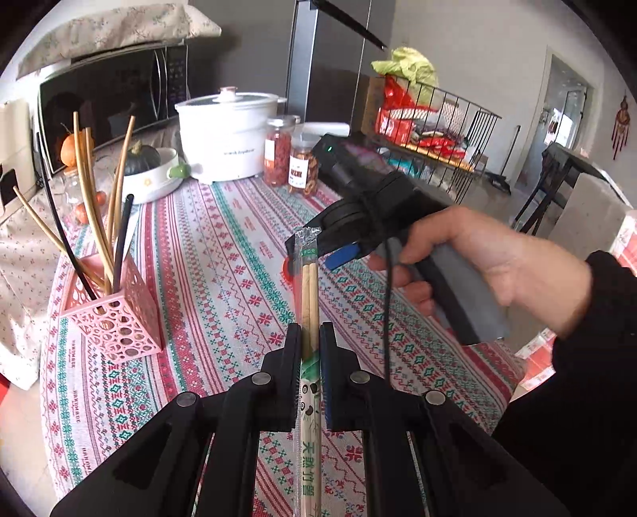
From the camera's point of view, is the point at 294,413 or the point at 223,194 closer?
the point at 294,413

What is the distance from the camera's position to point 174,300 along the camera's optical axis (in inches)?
10.70

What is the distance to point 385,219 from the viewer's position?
159mm

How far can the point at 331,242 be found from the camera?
18.5cm

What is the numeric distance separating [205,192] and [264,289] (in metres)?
0.291

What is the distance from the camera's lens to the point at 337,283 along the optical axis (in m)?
0.321

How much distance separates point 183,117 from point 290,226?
1.074 ft

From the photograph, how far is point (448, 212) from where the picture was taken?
147 millimetres

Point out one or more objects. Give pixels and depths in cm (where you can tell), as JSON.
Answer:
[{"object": "squash", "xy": [142, 160], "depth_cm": 36.8}, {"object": "wire basket", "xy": [430, 131]}, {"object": "pink perforated utensil holder", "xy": [114, 314], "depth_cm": 16.0}, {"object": "microwave", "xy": [108, 103]}, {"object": "white electric pot", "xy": [227, 135], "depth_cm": 40.6}]

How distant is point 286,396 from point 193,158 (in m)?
0.521

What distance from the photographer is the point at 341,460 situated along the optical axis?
0.163 m

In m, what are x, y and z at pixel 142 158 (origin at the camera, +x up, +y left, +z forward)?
(0.223, 0.341, 0.369)

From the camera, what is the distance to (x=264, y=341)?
0.250 m

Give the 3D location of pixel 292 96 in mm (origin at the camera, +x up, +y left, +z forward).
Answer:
(517, 58, 600)

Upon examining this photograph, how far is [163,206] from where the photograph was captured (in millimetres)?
415

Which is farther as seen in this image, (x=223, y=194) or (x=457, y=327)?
(x=223, y=194)

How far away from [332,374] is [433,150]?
0.640 metres

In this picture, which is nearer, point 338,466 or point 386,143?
point 338,466
